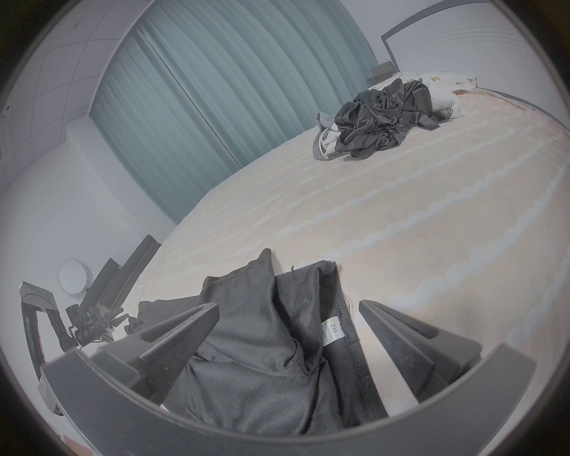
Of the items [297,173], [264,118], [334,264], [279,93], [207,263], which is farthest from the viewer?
[264,118]

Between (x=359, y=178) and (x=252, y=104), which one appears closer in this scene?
(x=359, y=178)

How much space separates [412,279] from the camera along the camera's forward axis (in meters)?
0.107

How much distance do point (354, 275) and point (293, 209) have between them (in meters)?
0.182

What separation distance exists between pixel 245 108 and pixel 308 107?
0.603 m

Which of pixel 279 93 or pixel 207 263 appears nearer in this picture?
pixel 207 263

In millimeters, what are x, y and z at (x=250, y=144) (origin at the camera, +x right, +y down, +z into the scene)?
(-358, -876, 1460)

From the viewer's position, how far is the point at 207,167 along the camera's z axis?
5.405 ft

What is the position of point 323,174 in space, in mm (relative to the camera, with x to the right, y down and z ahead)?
(89, -123, 335)

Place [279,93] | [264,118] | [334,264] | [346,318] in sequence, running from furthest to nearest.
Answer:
[264,118], [279,93], [334,264], [346,318]

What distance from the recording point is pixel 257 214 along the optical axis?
1.201 feet

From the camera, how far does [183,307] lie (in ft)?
0.749

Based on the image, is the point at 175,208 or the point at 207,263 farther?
the point at 175,208

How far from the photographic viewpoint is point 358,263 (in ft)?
0.494

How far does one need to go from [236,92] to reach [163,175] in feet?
4.749

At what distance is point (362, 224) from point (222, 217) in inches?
18.28

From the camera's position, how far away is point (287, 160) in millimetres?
622

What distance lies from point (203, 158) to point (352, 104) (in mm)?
1769

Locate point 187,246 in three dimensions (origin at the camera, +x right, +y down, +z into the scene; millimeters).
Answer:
(-370, 69, 521)

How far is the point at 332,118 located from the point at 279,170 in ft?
0.860

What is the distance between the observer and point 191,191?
188.9cm

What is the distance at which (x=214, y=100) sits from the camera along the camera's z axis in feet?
3.802

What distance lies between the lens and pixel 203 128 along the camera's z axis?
4.409ft
